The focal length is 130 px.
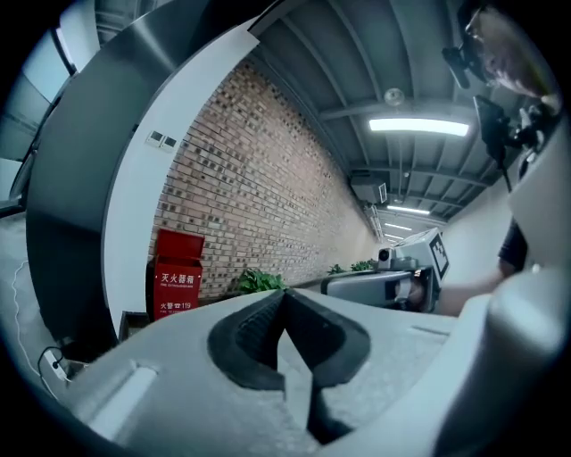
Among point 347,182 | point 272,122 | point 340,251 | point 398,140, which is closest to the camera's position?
point 272,122

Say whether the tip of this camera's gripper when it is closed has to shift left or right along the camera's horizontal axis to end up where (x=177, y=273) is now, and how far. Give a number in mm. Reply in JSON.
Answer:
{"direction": "left", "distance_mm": 751}

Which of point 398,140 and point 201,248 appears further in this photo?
point 398,140

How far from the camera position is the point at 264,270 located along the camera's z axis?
5.456ft

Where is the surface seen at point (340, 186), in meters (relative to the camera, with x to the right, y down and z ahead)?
(1.250, -0.876, 2.837)

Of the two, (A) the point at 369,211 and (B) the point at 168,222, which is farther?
(A) the point at 369,211

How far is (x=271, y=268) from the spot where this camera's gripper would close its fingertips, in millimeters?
1729

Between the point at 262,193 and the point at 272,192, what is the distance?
0.460 feet

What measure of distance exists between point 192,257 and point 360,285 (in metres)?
1.227

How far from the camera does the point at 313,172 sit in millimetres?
2012

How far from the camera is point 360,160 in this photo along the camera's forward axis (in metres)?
2.551

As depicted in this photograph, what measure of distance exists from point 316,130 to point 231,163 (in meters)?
1.582

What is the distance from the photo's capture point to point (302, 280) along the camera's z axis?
2.404m

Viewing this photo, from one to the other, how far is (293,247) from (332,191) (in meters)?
1.435

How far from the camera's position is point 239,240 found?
4.359ft

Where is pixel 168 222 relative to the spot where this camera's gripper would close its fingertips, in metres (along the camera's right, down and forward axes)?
(-0.890, -0.071, 0.724)

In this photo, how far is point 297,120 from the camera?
1.561 meters

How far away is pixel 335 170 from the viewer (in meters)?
2.528

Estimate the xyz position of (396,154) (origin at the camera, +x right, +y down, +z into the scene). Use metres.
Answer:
(2.080, -1.307, 1.909)

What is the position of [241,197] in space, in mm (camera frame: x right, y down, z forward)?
(-419, -265, 1254)

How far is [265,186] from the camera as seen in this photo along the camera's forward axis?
143.1 cm

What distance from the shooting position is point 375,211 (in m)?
3.887

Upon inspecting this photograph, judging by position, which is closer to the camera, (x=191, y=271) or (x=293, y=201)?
(x=191, y=271)

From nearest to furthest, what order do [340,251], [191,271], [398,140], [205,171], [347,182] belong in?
[191,271] → [205,171] → [398,140] → [347,182] → [340,251]

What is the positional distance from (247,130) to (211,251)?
1203 mm

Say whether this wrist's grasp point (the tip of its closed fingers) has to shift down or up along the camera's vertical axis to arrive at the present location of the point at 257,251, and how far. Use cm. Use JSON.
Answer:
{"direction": "down", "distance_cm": 25.1}

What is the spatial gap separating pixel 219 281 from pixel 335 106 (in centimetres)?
272.1
